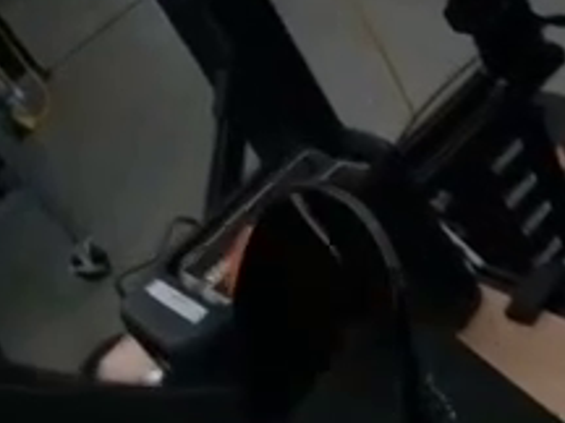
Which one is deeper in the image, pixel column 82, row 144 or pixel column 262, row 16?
As for pixel column 262, row 16 and pixel column 82, row 144, the farther away is pixel column 82, row 144.
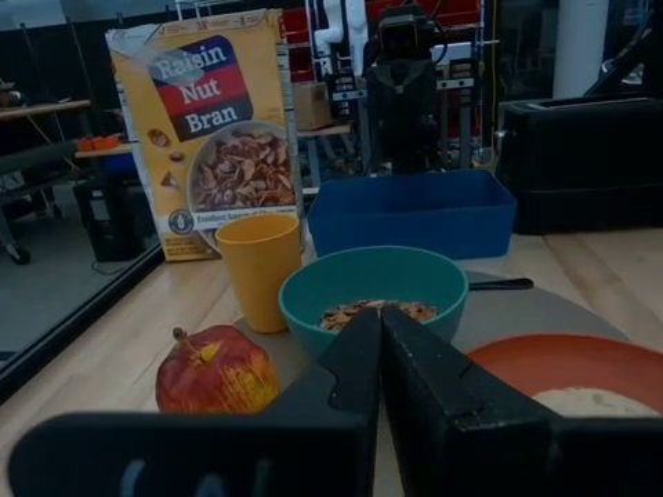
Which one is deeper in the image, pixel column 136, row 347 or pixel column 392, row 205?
As for pixel column 392, row 205 and pixel column 136, row 347, the farther away is pixel column 392, row 205.
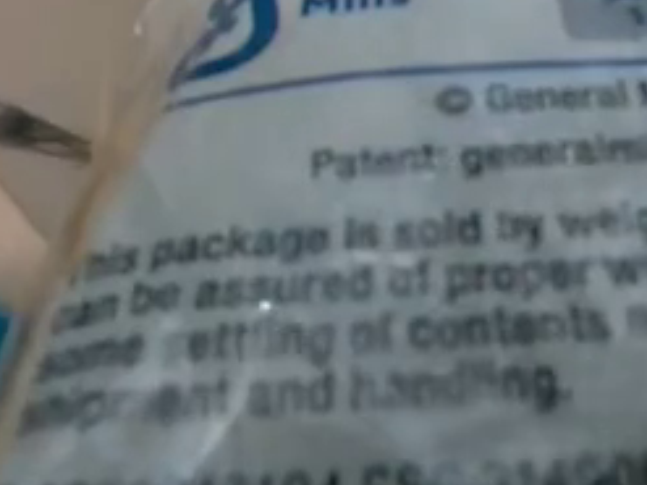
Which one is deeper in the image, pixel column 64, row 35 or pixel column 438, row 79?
As for pixel column 438, row 79 and pixel column 64, row 35, the farther away is pixel column 64, row 35.
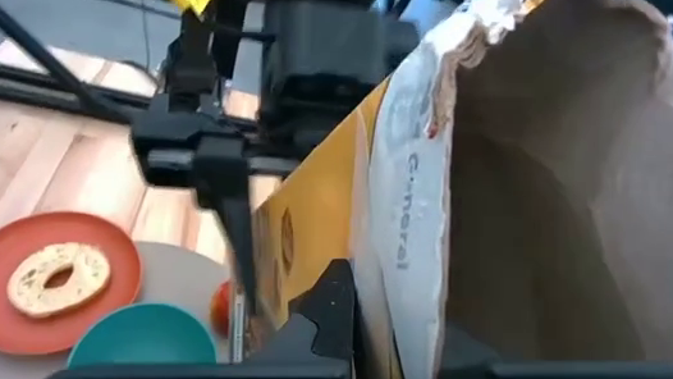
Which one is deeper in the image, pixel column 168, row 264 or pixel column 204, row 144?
As for pixel column 204, row 144 and pixel column 168, row 264, the farther away is pixel column 168, row 264.
